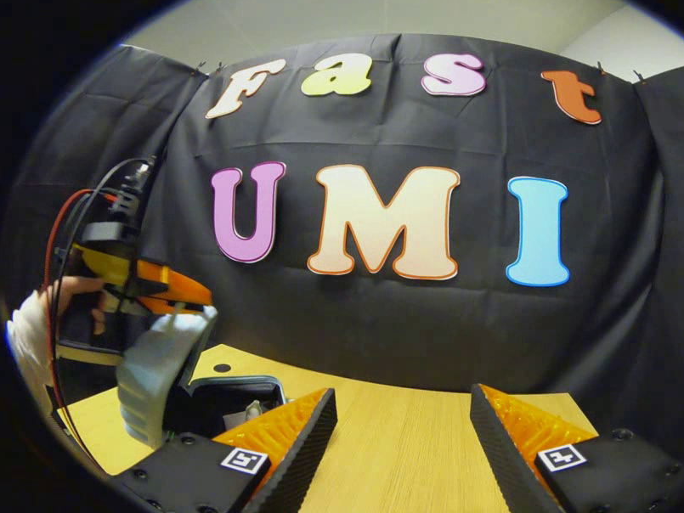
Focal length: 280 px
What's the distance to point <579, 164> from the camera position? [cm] Its depth is about 47.6 cm.
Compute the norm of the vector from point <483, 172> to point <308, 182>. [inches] Straight line: 18.4 in.
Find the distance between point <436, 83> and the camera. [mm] It's about 665 mm away.
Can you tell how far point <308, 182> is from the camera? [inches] I'd estimate 28.6 in.
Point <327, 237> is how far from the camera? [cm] It's 68.3 cm away.
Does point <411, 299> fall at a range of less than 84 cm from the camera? yes
